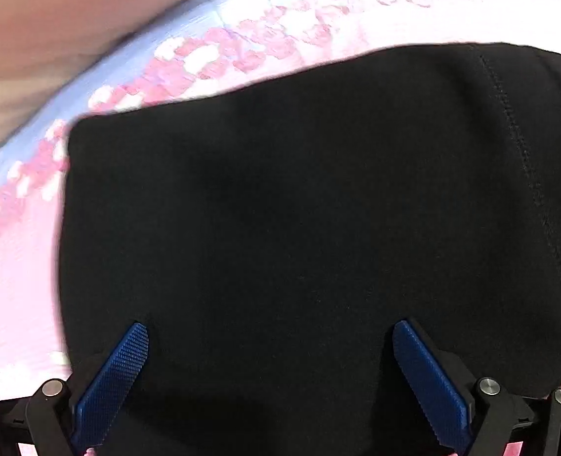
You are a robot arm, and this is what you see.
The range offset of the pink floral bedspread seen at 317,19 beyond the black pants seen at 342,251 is 4 inches.
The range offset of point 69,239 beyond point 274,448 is 2 inches.
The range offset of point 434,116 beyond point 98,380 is 3 inches.
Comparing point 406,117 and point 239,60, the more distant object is point 239,60.
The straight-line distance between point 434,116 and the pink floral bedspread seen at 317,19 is 7 inches.
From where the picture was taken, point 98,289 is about 5 inches away.
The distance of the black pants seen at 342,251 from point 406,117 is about 3 inches.
